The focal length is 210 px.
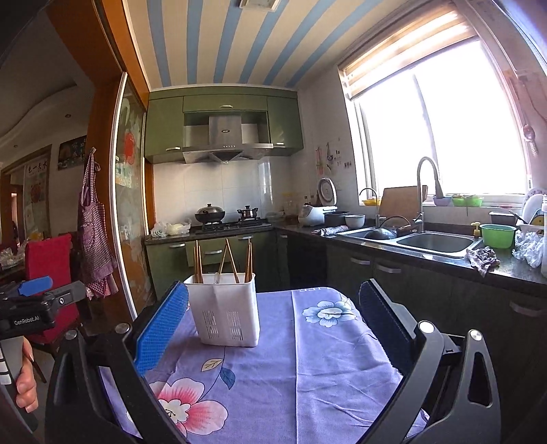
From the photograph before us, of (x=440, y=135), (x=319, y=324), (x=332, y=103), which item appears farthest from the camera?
(x=332, y=103)

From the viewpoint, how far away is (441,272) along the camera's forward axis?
1.662ft

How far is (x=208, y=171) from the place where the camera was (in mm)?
2368

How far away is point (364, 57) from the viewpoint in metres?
1.274

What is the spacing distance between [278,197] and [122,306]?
2.127 meters

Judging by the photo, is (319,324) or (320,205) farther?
(320,205)

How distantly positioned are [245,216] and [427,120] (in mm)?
1919

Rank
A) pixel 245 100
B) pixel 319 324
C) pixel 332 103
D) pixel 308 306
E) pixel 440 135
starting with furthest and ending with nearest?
pixel 245 100 > pixel 332 103 > pixel 440 135 > pixel 308 306 > pixel 319 324

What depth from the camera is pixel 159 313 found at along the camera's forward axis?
0.265ft

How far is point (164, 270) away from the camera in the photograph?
1.760 metres

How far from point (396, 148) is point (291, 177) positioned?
151.7 cm

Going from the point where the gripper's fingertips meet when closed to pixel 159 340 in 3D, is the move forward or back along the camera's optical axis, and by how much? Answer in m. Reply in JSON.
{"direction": "back", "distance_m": 0.055}

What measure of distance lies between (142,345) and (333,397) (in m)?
0.317

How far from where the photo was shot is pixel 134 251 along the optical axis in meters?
1.444

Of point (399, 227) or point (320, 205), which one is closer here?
point (399, 227)

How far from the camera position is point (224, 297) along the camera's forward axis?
38.3 cm

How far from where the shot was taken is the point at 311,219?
169.5cm

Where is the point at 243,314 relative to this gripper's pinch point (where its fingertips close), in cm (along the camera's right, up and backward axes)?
(-5.7, -13.8, -25.7)

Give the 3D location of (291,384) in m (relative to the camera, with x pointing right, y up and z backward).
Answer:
(0.033, -0.268, -0.280)

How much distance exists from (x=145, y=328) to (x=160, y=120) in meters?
2.345

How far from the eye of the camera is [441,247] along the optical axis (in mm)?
825

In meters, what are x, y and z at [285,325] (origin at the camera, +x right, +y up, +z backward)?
(0.035, -0.247, -0.478)

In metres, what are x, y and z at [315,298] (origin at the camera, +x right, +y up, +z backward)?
(0.136, -0.225, -0.616)

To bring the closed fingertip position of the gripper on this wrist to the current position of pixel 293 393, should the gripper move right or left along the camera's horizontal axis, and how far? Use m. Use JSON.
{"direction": "right", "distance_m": 0.033}

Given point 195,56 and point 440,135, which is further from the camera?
point 195,56

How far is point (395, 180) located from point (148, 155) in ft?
7.433

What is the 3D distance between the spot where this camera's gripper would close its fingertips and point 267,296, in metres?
0.567
